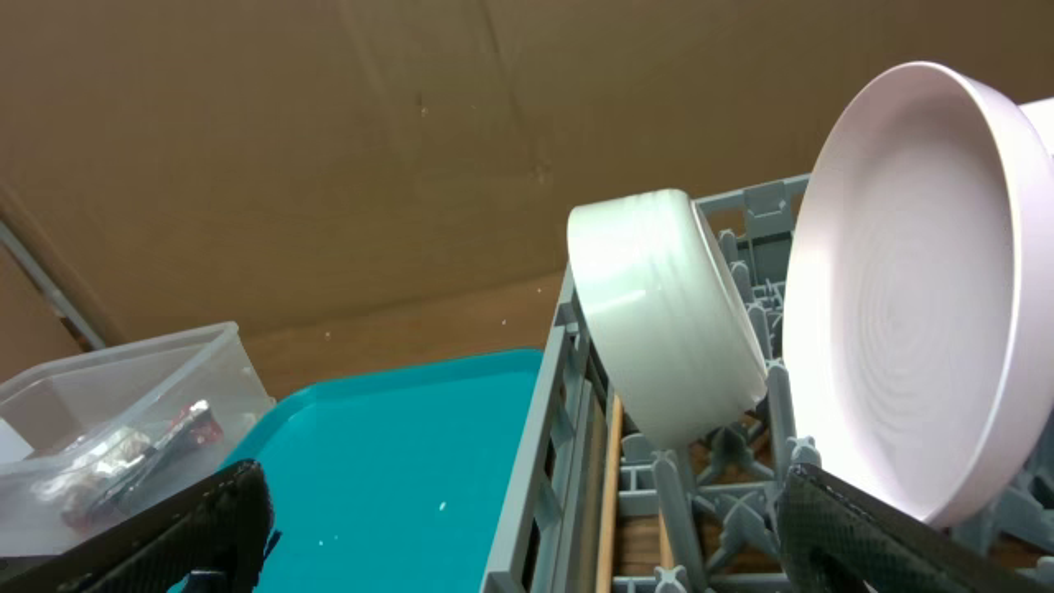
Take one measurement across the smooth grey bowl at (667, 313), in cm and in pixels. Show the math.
Real size ~ 9.9 cm
Edges: (614, 200), (714, 429)
Size in the image = sqrt((714 - 614)**2 + (429 - 200)**2) = 250 px
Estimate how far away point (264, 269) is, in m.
0.74
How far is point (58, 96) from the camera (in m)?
0.68
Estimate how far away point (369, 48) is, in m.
0.56
